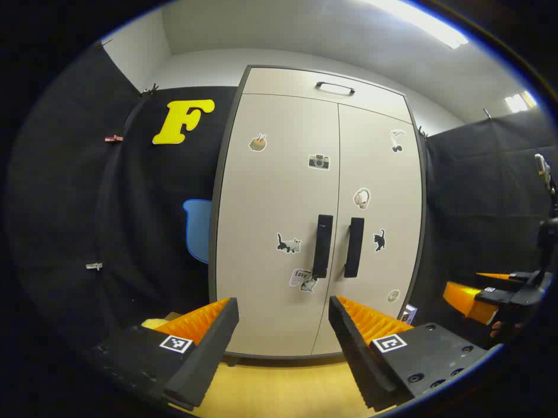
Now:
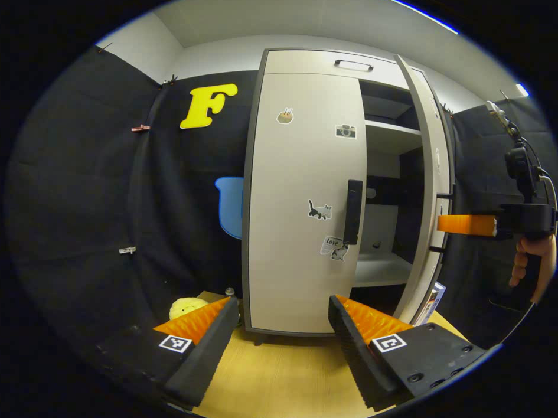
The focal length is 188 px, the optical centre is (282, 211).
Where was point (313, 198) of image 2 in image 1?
[282, 231]
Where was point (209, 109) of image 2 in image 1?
[184, 125]
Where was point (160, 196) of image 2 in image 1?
[127, 213]
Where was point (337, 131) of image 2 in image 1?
[310, 162]
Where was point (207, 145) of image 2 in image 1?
[178, 163]
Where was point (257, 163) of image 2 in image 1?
[226, 190]
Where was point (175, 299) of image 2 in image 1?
[143, 319]
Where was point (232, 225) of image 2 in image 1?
[199, 249]
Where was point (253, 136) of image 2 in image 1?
[224, 162]
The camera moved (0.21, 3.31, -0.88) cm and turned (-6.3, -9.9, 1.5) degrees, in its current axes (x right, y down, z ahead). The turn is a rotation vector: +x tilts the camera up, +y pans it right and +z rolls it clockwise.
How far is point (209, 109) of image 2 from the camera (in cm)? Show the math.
Match in image 1: (184, 125)
Lens distortion: too large to triangulate
Depth by eye ≈ 77.8 cm
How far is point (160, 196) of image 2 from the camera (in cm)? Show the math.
Match in image 1: (127, 213)
Lens distortion: too large to triangulate
Depth by eye ≈ 81.4 cm
